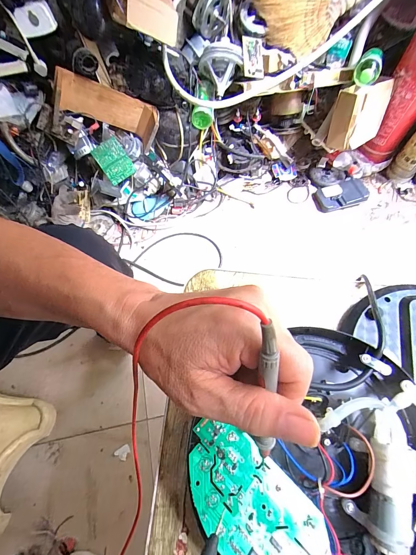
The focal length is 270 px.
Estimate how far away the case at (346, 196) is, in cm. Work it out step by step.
Edge pixels: (315, 204), (366, 187)
True size ≈ 19.6 cm
Apparent size = √((366 - 315)² + (204 - 187)²) = 54 px
Distance = focal length · true size / apparent size = 270 · 19.6 / 54 = 98.0 cm
